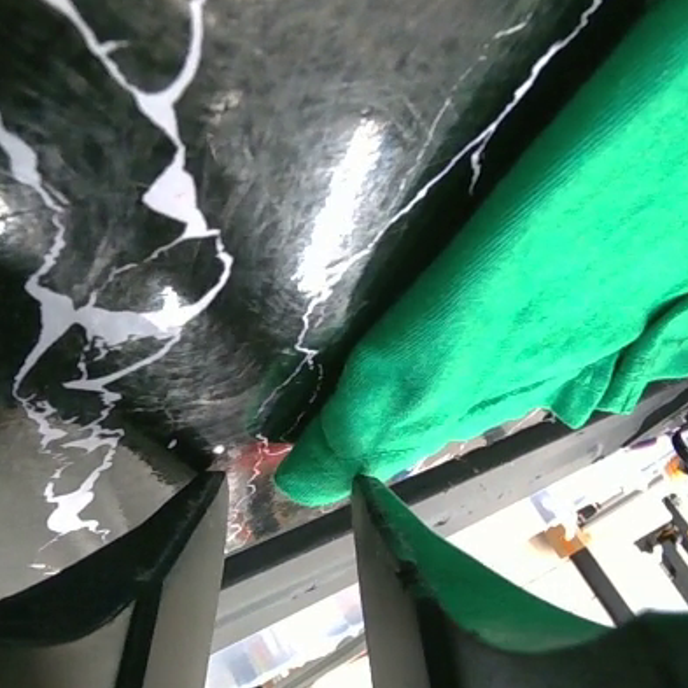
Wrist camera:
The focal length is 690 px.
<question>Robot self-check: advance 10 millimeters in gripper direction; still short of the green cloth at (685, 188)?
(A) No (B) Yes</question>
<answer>B</answer>
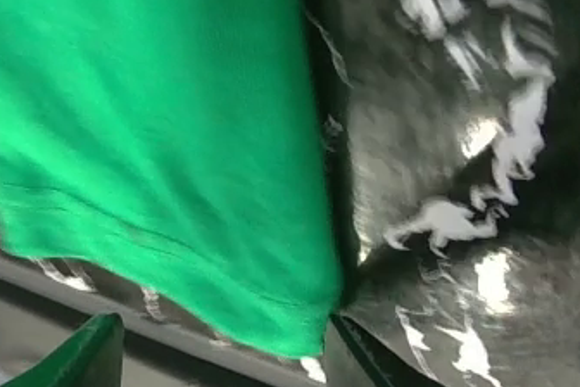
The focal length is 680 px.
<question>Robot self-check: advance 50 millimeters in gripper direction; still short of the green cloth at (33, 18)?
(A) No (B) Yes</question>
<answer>A</answer>
